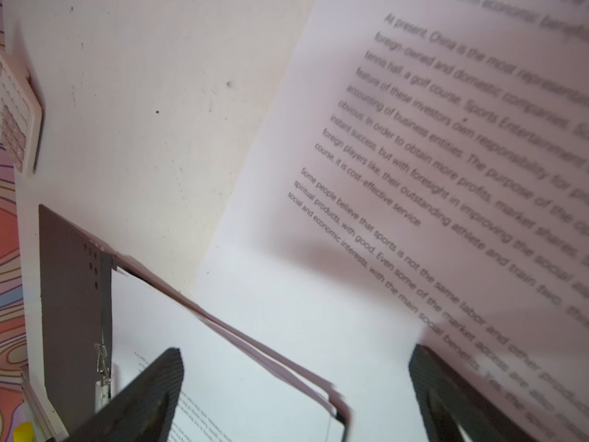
Question: is the camera less than 30 cm away from the point at (258, 76)
[1] No
[2] Yes
Answer: [2]

Question: camera to the loose sheet at (451, 153) distance pls
[1] 5.8 cm
[2] 13.1 cm
[3] 19.5 cm
[4] 8.7 cm
Answer: [4]

Question: Depth to the point at (83, 407), please.
[1] 47.9 cm
[2] 32.0 cm
Answer: [2]

